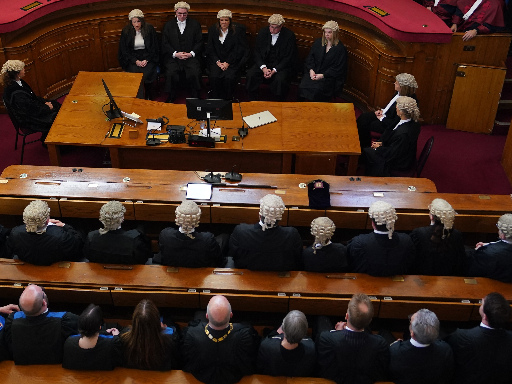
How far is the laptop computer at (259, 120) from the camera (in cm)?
723.5
